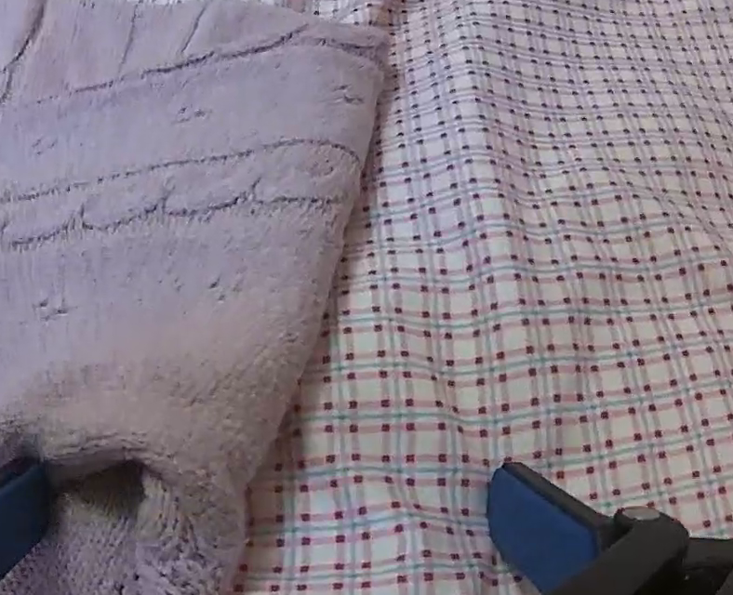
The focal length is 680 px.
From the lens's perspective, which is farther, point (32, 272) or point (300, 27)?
point (300, 27)

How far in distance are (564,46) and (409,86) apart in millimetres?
64

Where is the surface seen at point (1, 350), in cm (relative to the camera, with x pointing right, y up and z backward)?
(-9.4, -1.3, -16.2)

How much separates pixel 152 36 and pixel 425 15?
4.02 inches

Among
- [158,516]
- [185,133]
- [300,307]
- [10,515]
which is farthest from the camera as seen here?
[185,133]

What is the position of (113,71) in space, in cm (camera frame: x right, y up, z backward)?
(-8.8, 8.2, -22.7)

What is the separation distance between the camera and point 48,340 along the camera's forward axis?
0.536ft

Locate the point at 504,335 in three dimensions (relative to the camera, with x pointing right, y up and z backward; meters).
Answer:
(0.033, -0.009, -0.166)

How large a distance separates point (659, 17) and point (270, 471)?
223mm

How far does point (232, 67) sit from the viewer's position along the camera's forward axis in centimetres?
22.1

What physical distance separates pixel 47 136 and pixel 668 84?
216 millimetres

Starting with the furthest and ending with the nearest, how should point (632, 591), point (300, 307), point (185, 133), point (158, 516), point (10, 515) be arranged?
point (185, 133), point (300, 307), point (158, 516), point (10, 515), point (632, 591)

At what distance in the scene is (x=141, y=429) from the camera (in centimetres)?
13.8

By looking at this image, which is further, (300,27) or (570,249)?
(300,27)

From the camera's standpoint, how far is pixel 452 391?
15.7cm

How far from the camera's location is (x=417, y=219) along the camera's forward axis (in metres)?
0.185

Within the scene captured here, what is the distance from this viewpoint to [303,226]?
0.599 ft

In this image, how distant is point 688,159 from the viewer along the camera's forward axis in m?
0.203

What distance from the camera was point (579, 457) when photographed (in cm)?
14.9

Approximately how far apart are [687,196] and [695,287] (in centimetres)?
3.4

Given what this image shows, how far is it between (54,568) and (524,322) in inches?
4.80

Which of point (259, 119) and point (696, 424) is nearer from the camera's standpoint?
point (696, 424)

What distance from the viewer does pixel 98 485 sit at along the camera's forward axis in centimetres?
14.0
